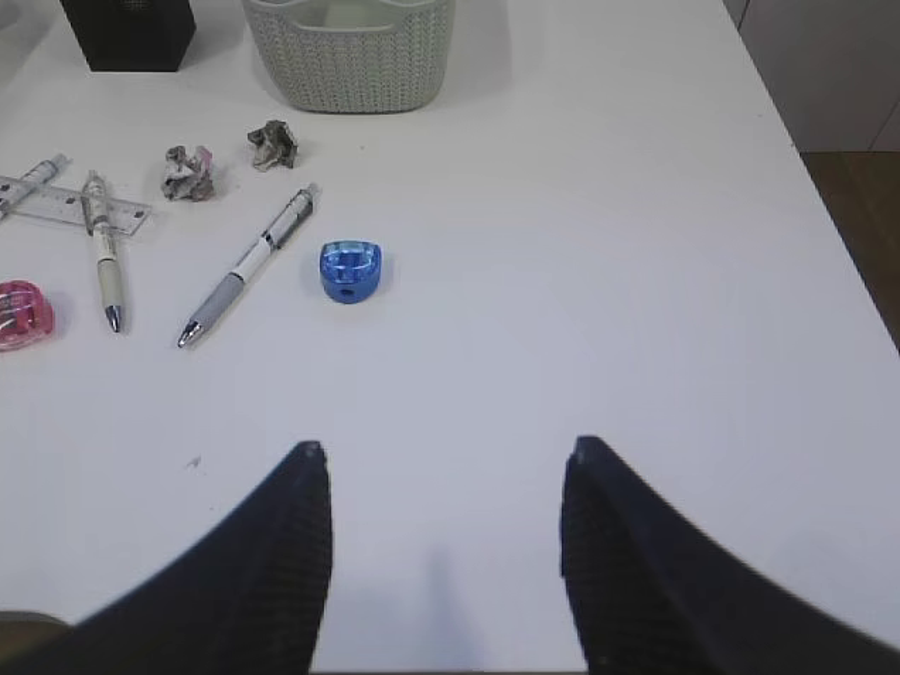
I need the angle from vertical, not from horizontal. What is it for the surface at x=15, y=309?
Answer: 78 deg.
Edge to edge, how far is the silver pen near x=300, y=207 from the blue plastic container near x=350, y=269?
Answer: 3.5 centimetres.
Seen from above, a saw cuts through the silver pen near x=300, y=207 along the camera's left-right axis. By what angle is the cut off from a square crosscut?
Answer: 24 deg.
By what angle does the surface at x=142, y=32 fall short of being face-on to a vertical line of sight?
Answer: 90 deg.
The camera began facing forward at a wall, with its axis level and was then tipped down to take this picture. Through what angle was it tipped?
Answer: 54 deg.
